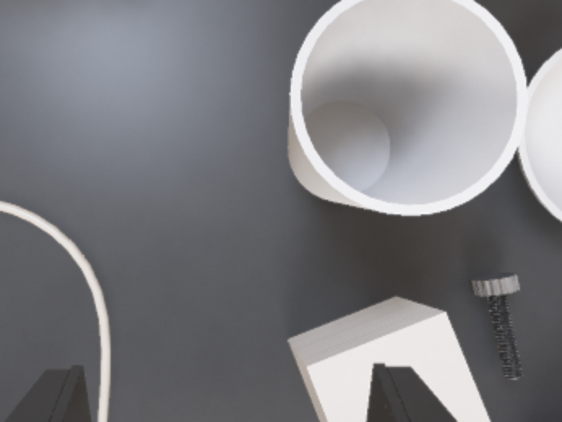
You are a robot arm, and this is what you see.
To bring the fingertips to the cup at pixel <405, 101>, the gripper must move 7.3 cm to the right, 2.7 cm up and 14.0 cm forward.
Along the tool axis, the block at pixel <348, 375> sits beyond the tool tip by 7.2 cm.
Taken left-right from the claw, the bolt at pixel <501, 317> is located 11.9 cm to the right.
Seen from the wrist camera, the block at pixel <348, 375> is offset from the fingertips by 4.4 cm to the right.
